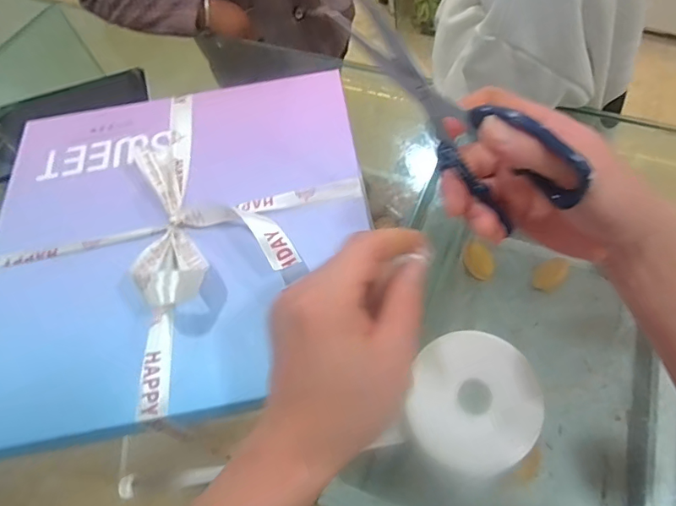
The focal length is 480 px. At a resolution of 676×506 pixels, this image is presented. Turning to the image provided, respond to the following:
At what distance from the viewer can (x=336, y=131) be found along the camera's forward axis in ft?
1.401

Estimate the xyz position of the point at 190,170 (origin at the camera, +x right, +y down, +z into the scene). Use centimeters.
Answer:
(-12.4, -7.2, 42.0)

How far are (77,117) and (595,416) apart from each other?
0.872 meters

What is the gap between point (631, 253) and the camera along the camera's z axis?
0.274 m

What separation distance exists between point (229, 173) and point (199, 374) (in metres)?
0.173

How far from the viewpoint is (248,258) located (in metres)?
0.370

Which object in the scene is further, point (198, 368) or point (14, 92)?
point (14, 92)

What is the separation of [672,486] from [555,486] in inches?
7.71

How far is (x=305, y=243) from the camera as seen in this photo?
0.367m

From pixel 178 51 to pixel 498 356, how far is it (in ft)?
3.420

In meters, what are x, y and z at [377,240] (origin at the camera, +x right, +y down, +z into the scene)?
(0.022, -0.007, 0.252)

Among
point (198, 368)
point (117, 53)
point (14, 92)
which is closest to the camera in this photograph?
point (198, 368)

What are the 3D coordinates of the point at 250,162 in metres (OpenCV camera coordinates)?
(-0.074, -0.080, 0.424)

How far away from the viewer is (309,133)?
43.4cm

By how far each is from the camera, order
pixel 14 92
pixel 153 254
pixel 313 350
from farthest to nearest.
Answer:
pixel 14 92 > pixel 153 254 > pixel 313 350

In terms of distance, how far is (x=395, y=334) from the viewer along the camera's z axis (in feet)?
0.825

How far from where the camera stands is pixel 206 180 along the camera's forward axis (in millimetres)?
412

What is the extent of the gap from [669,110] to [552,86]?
5.583 ft

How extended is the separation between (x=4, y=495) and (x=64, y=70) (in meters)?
1.287

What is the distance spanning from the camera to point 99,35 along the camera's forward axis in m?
1.098

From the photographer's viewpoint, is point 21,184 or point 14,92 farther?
point 14,92

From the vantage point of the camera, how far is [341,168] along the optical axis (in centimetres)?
39.9

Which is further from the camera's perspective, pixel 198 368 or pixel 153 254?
pixel 153 254
